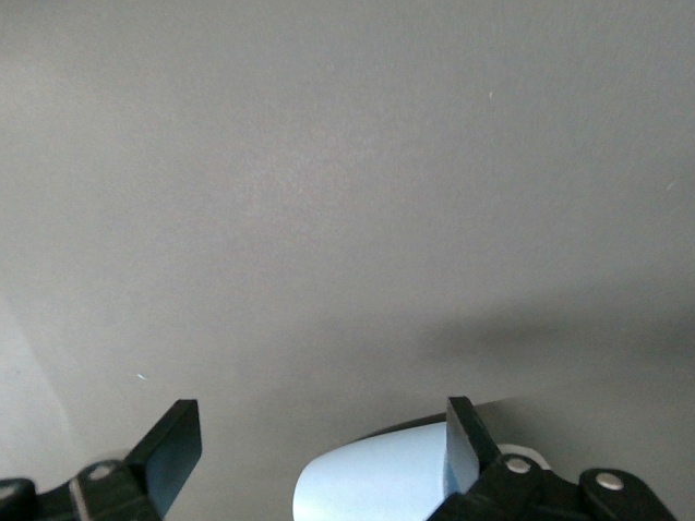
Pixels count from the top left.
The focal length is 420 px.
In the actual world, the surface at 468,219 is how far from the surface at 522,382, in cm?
9.0 cm
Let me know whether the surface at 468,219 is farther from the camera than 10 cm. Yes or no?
yes
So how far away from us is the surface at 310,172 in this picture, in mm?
245 mm
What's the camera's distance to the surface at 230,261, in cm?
28.6 cm
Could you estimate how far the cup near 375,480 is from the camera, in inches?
8.1 in
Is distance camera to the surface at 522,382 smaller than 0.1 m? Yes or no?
no
